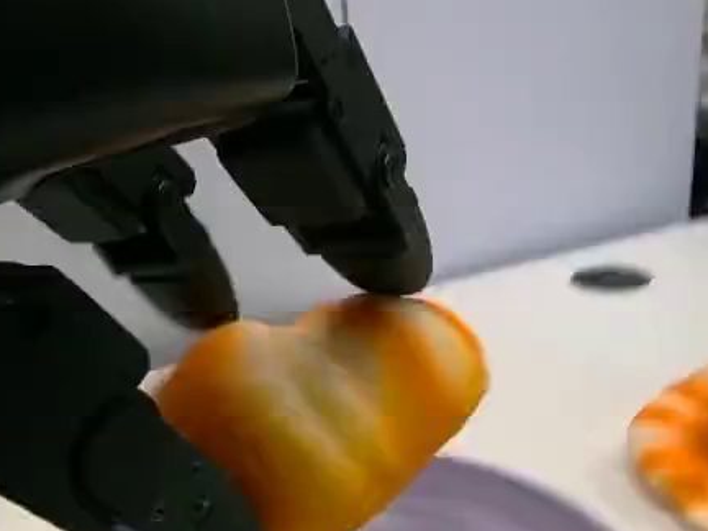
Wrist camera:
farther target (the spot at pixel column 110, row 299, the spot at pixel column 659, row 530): The spot at pixel column 110, row 299.
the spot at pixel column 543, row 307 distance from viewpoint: 489 mm.
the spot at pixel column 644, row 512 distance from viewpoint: 267 mm.
